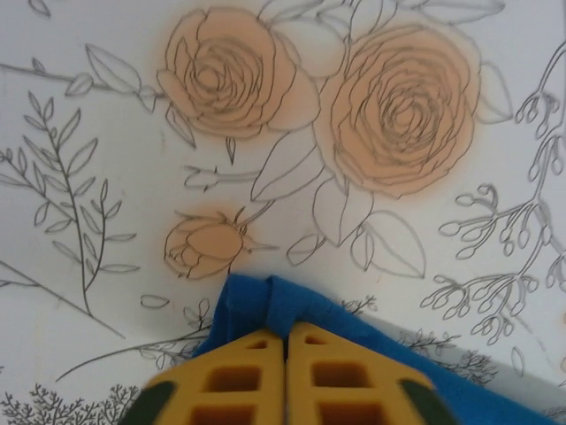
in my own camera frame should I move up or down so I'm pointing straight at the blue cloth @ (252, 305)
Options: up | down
up
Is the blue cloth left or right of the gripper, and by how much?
Left: 9 mm
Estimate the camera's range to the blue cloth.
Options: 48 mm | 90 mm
90 mm
